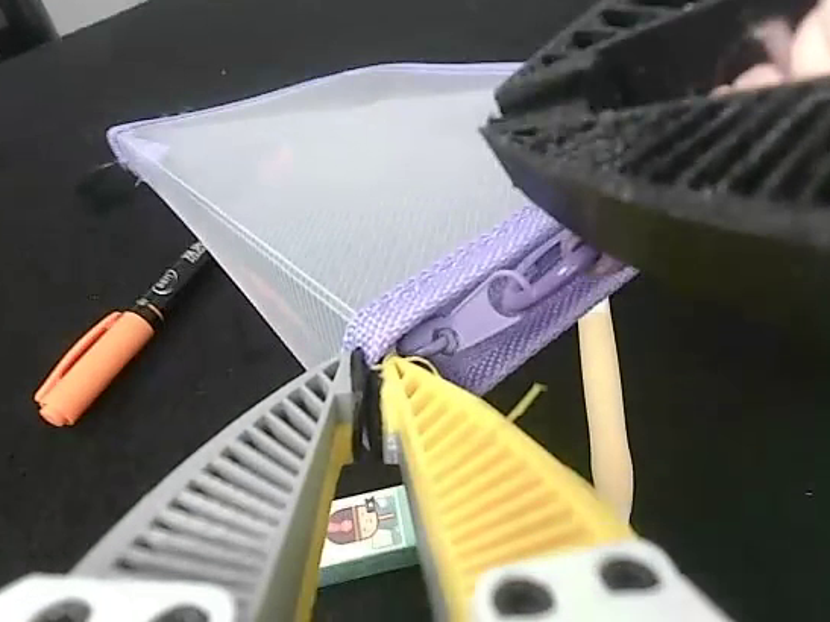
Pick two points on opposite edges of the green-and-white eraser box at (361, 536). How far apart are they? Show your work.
True span ≈ 2.0 cm
Edges: (353, 497), (370, 574)
Span in the image = √((370 − 353)² + (574 − 497)²) = 79 px
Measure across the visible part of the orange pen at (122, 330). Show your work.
True span ≈ 1.7 cm
Edges: (106, 315), (142, 348)
Span in the image = √((142 − 106)² + (348 − 315)²) = 49 px
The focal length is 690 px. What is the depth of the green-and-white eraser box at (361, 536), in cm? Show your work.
Distance = focal length × true span / span in the image = 690 × 2.0 / 79 = 17.5 cm
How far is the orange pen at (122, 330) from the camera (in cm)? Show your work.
Distance = focal length × true span / span in the image = 690 × 1.7 / 49 = 23.9 cm
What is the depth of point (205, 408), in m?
0.226
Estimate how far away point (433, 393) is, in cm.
11.2
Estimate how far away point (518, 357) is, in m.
0.148
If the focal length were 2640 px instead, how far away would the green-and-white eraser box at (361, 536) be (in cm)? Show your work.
Distance = focal length × true span / span in the image = 2640 × 2.0 / 79 = 66.8 cm
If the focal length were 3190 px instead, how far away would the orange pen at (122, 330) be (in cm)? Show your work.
Distance = focal length × true span / span in the image = 3190 × 1.7 / 49 = 110.7 cm
